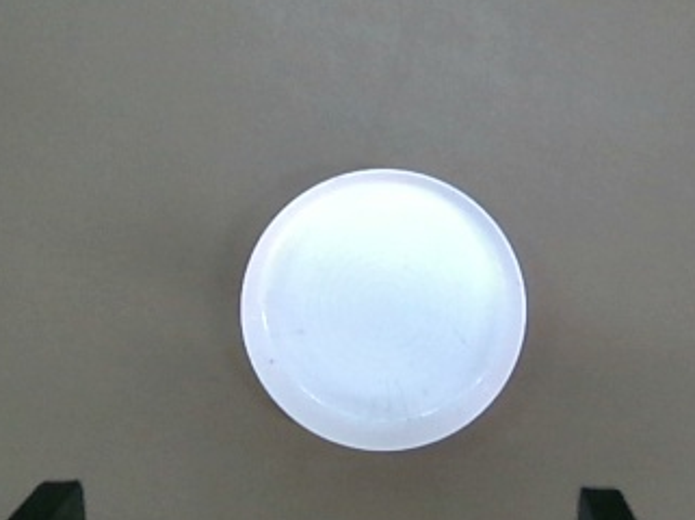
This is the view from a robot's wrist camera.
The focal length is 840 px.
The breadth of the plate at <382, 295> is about 19 centimeters.
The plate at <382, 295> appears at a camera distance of 56 centimeters.
